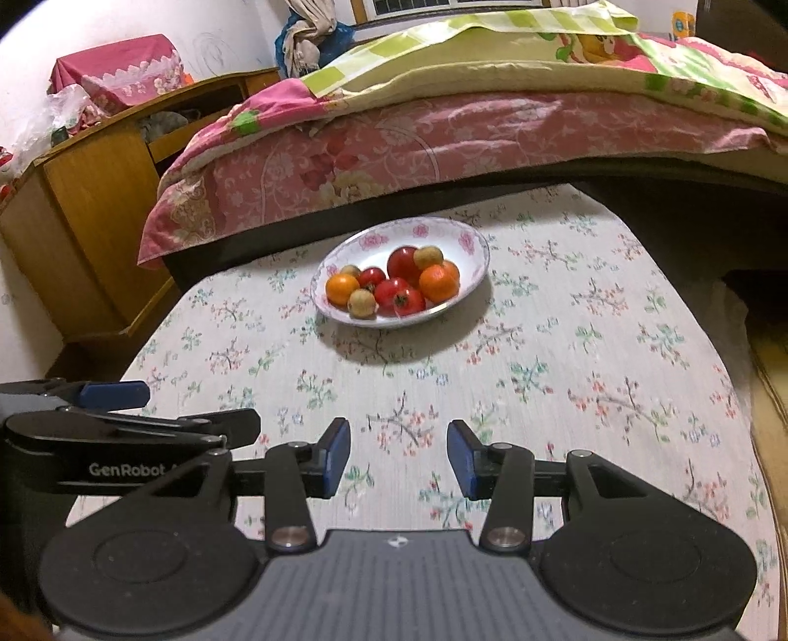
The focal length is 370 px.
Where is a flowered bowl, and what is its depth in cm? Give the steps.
Pixel: (461, 243)
Edge pixels: (311, 295), (489, 251)
Size in the image = √((489 − 311)² + (295 − 251)²) = 183 px
Physical size ≈ 18.1 cm
Depth = focal length × physical size ÷ size in the image = 370 × 18.1 ÷ 183 = 36.6 cm
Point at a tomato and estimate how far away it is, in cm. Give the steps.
Pixel: (400, 263)
Edge pixels: (401, 277), (409, 246)
Size in the image = √((409 − 401)² + (277 − 246)²) = 32 px
Physical size ≈ 3.2 cm
Depth = focal length × physical size ÷ size in the image = 370 × 3.2 ÷ 32 = 37.0 cm
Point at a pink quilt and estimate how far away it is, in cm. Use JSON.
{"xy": [294, 172], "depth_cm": 43.5}
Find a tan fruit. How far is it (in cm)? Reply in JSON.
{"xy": [425, 257], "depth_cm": 32.6}
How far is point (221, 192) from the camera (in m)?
0.469
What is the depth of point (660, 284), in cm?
29.5
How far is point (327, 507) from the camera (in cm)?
23.0
